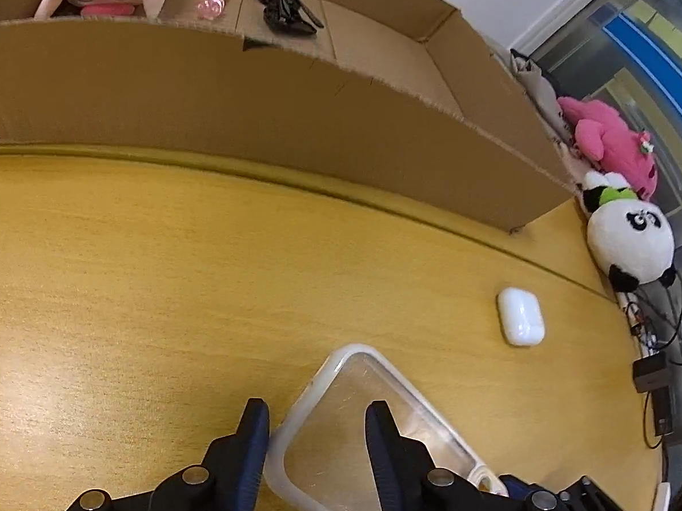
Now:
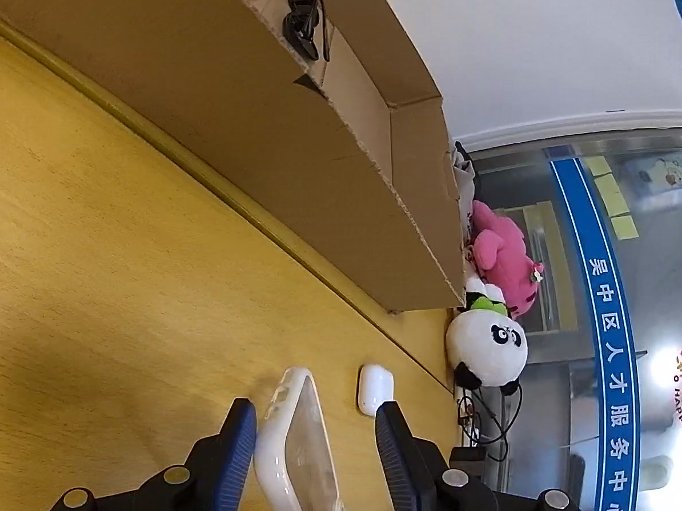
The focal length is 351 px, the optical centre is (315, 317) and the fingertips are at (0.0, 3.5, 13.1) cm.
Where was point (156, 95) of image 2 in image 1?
[158, 126]
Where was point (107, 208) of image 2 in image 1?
[163, 230]
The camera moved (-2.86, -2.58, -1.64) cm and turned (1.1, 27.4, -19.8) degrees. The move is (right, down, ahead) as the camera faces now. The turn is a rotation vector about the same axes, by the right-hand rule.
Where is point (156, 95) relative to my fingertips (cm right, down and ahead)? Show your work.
In image 1: (158, 126)
Lens distortion: too large to triangulate
Depth by eye ≈ 11.6 cm
Right of the camera ≈ -6.7 cm
Down from the camera ≈ -9.4 cm
Offset = (right, down, depth) - fingertips = (-6.7, -9.4, 11.6) - (0.0, 3.5, 13.1) = (-6.7, -12.9, -1.5) cm
Between the fingers? no
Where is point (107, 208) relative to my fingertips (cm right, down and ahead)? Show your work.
In image 1: (163, 230)
Lens distortion: too large to triangulate
Depth by eye ≈ 12.1 cm
Right of the camera ≈ -8.5 cm
Down from the camera ≈ -4.5 cm
Offset = (right, down, depth) - fingertips = (-8.5, -4.5, 12.1) - (0.0, 3.5, 13.1) = (-8.5, -8.0, -1.0) cm
Between the fingers? no
